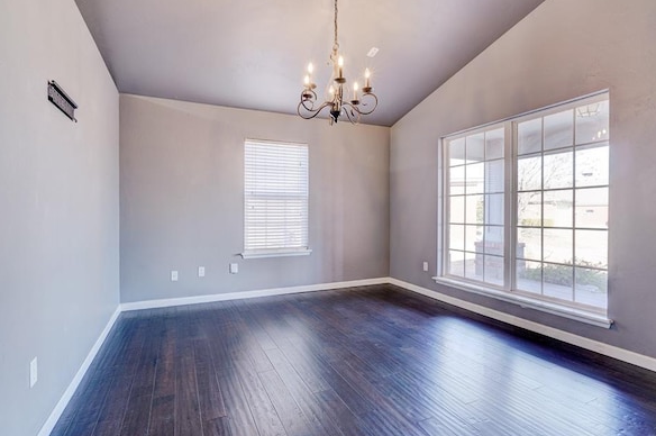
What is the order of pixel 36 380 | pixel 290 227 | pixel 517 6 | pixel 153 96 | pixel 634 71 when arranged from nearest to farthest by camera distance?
pixel 36 380, pixel 634 71, pixel 517 6, pixel 153 96, pixel 290 227

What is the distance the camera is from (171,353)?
281cm

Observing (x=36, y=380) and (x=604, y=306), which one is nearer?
(x=36, y=380)

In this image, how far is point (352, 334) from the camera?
129 inches

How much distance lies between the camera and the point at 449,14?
10.5 ft

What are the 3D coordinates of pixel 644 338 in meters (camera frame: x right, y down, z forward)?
(2.40, 0.92, 2.59)

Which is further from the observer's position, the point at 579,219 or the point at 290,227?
the point at 290,227

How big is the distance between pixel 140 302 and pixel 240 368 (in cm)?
216

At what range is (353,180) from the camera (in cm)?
524

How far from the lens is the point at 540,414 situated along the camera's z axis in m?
2.02

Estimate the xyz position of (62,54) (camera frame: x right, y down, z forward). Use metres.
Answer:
(-1.67, -1.03, 2.06)

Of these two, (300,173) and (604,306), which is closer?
(604,306)

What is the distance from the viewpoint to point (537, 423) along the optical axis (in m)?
1.94

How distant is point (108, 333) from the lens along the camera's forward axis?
322 cm

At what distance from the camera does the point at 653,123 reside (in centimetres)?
255

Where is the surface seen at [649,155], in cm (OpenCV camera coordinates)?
(243, -47, 257)

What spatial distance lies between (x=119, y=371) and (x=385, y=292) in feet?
11.2

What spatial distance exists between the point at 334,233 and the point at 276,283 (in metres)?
1.15

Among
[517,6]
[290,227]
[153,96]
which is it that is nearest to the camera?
[517,6]

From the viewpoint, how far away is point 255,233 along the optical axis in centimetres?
460

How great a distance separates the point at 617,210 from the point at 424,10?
240 cm

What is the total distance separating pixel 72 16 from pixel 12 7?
40.4 inches

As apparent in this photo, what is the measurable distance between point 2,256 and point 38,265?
1.24 ft
